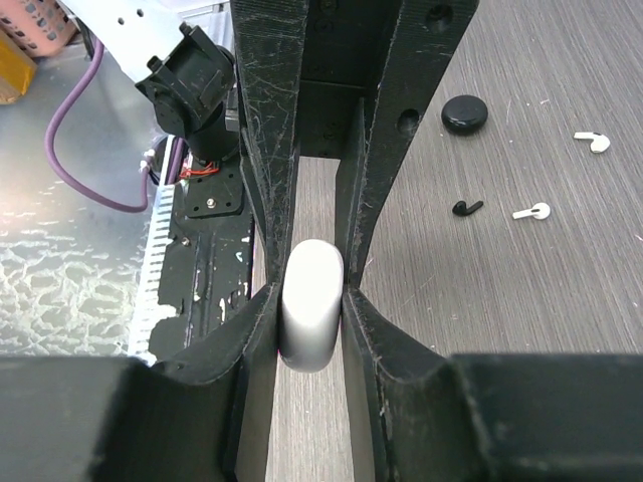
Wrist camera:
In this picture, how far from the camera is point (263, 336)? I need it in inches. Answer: 4.0
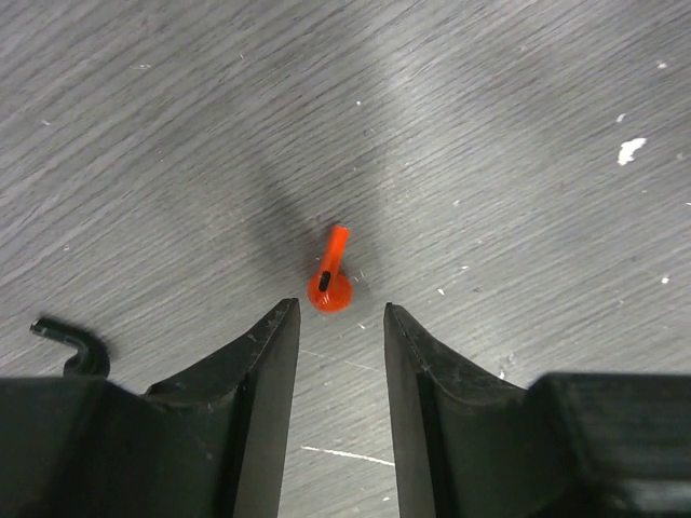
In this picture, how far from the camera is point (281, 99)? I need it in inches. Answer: 5.1
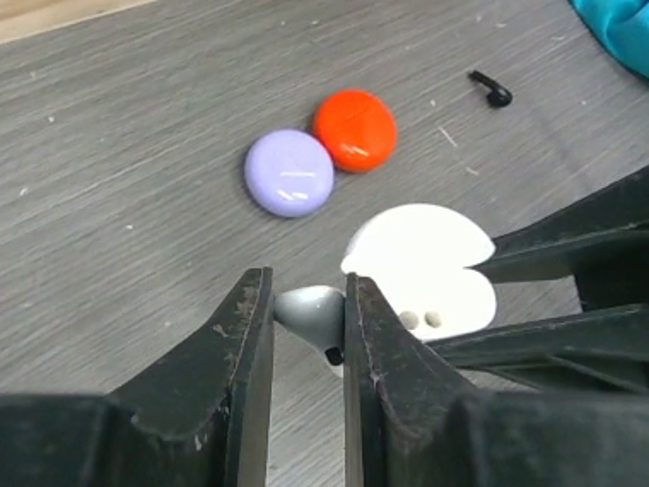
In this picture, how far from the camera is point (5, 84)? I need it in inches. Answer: 13.3
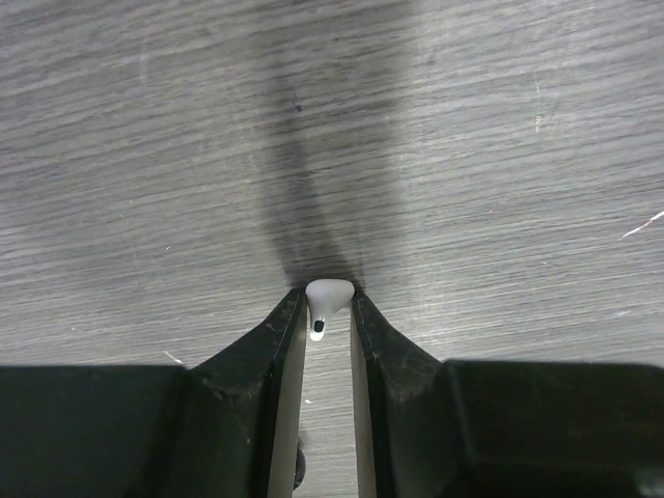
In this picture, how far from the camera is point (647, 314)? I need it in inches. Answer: 6.1
